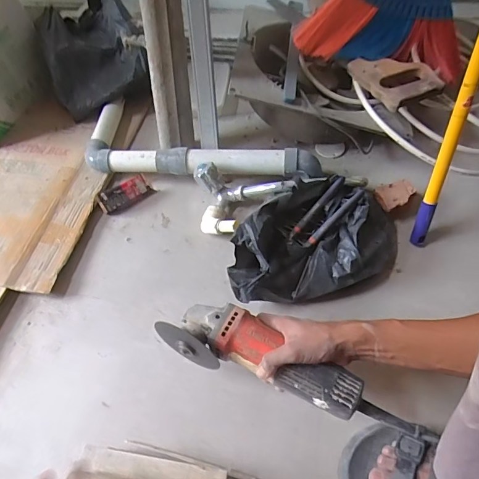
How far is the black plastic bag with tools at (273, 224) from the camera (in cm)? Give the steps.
Opposite edges: (228, 279), (391, 218)
Real span ≈ 29.6 cm
Apparent span = sqrt((391 - 228)^2 + (279 - 218)^2) = 174 px
Focal length ≈ 380 px
Depth = focal length * real span / apparent span = 380 * 29.6 / 174 = 64.6 cm
